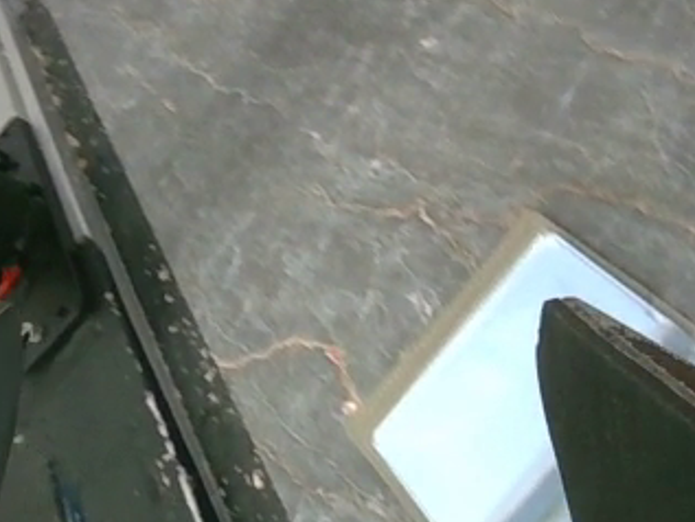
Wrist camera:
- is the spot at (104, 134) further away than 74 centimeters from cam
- no
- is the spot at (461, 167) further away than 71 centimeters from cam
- no
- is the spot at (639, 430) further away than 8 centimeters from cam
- yes
